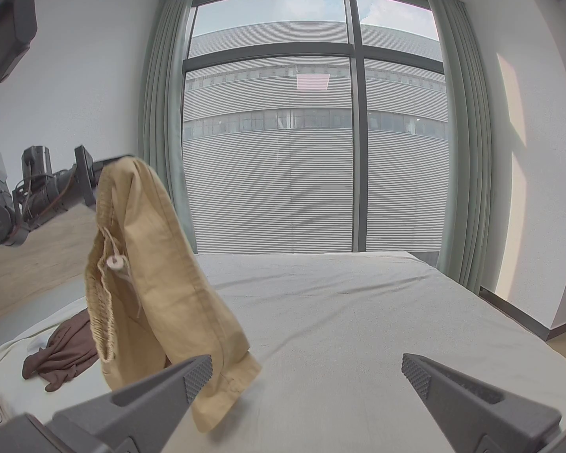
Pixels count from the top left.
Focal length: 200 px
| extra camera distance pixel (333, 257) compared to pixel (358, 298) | 58 cm |
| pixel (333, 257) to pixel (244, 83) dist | 152 cm |
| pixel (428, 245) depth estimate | 138 cm |
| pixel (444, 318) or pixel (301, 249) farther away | Pixel (301, 249) |
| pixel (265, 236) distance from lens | 161 cm |
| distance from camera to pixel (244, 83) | 149 cm |
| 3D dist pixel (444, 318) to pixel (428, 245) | 108 cm |
